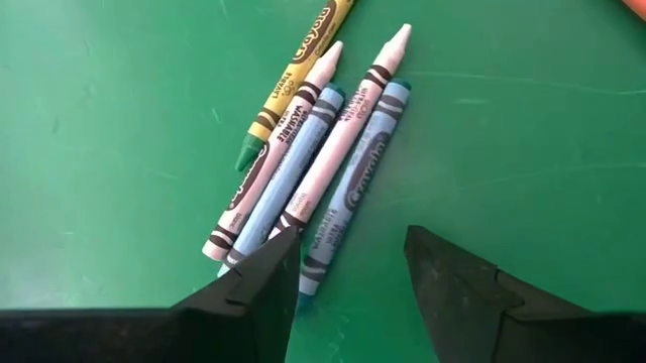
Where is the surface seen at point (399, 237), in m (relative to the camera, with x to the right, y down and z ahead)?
(0.025, 0.018, 0.110)

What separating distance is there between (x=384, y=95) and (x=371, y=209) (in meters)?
0.040

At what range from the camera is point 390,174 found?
0.375 feet

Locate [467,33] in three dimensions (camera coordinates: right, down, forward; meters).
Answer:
(0.051, -0.055, 0.118)

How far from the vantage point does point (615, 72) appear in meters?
0.107

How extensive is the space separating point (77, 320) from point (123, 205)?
0.111m

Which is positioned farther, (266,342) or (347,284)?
(347,284)

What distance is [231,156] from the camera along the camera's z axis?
0.414ft

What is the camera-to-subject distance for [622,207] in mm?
100

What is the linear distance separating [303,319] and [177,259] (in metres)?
0.053

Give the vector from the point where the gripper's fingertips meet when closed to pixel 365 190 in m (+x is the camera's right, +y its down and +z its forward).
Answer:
(0.004, -0.017, 0.005)

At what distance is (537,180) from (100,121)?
17.2cm

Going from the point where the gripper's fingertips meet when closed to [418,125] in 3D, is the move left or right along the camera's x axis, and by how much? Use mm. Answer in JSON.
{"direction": "right", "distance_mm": 23}

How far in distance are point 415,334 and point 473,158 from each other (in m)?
0.061

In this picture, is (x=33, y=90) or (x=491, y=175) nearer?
(x=491, y=175)

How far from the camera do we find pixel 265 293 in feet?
0.211

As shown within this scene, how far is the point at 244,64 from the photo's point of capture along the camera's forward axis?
0.433ft

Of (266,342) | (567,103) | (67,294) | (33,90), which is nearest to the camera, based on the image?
(266,342)

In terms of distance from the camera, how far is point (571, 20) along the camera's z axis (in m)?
0.112

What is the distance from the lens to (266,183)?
116mm

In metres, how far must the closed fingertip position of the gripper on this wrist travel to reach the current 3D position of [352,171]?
0.024

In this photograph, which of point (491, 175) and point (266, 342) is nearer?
point (266, 342)

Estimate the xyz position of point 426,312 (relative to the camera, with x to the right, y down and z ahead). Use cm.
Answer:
(2.8, 3.6, 9.1)

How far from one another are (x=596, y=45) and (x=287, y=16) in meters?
0.111

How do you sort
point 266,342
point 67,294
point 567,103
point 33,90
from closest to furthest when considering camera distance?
point 266,342, point 567,103, point 67,294, point 33,90

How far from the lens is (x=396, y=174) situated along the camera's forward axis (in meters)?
0.114

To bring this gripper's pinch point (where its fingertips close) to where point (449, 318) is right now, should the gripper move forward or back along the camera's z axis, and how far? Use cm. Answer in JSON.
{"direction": "back", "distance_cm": 3.2}
